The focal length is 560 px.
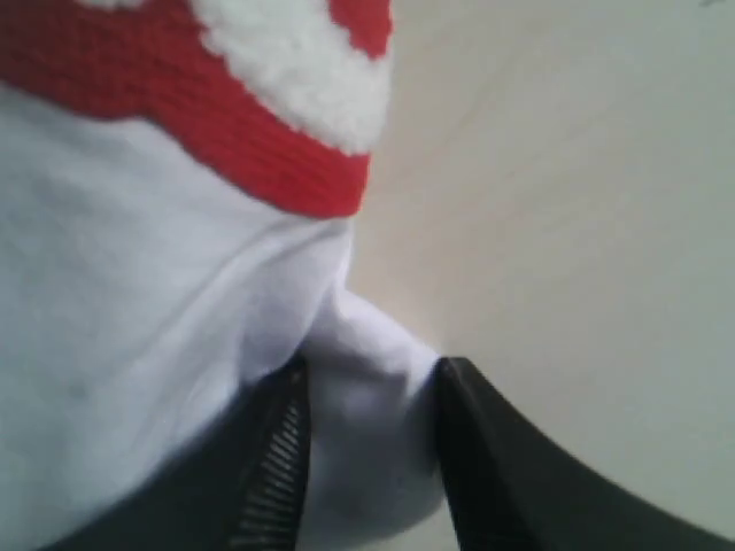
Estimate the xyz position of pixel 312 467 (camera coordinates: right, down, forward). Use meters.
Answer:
(-0.011, 0.044, 0.115)

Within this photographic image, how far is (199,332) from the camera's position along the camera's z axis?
9.1 centimetres

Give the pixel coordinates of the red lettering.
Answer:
[116, 69]

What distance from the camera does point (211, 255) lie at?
0.295 feet

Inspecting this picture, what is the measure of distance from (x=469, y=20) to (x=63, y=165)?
81 mm

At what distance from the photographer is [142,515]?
6.6 centimetres

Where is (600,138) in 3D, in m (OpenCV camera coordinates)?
(0.049, -0.023, 0.118)

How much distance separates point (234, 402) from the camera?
9.8 centimetres

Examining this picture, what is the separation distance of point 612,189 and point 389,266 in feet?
0.16

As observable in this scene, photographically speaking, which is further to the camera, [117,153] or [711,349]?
[711,349]

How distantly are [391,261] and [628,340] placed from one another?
0.06 m

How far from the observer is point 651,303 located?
0.12m

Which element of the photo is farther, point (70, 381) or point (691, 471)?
point (691, 471)

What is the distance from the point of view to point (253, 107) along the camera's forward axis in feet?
0.28

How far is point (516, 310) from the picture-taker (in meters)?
0.13

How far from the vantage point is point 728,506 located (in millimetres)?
129

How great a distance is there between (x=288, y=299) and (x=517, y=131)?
6.0 centimetres
